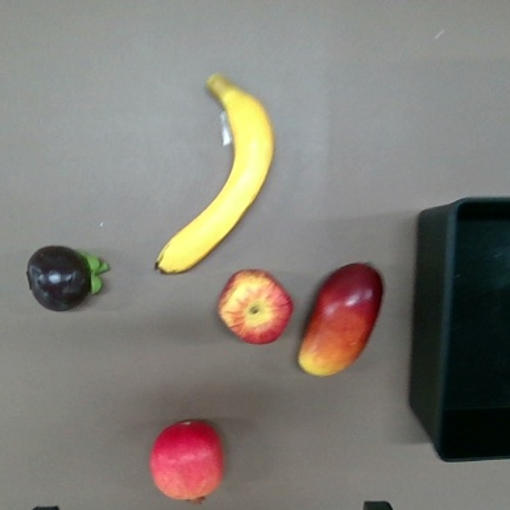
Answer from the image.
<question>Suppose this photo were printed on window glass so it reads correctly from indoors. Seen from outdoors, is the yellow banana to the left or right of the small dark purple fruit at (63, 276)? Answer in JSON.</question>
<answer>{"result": "left"}</answer>
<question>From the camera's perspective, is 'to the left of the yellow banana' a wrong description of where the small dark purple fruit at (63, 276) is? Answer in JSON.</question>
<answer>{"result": "no"}</answer>
